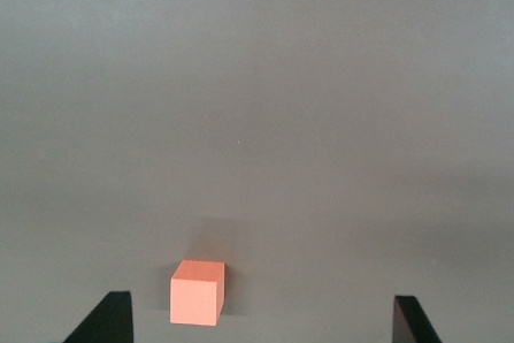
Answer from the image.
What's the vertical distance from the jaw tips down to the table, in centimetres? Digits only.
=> 43.4
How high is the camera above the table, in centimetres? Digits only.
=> 58.4
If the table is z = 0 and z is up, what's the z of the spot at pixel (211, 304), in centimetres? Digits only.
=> 5.9
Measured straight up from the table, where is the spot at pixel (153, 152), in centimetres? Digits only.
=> 0.0
